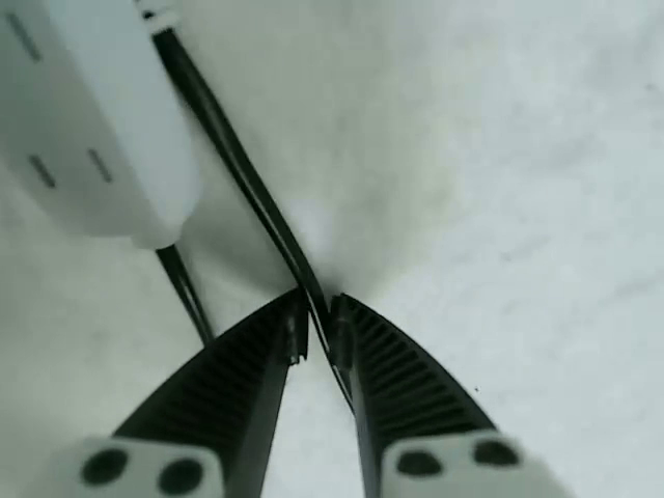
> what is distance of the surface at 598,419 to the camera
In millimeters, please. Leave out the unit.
142
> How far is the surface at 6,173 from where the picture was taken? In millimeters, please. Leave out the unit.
108
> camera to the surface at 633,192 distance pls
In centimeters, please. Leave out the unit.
11
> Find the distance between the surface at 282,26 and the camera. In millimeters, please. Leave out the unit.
90
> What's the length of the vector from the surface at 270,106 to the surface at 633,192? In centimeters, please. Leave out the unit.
8
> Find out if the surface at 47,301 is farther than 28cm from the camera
No.
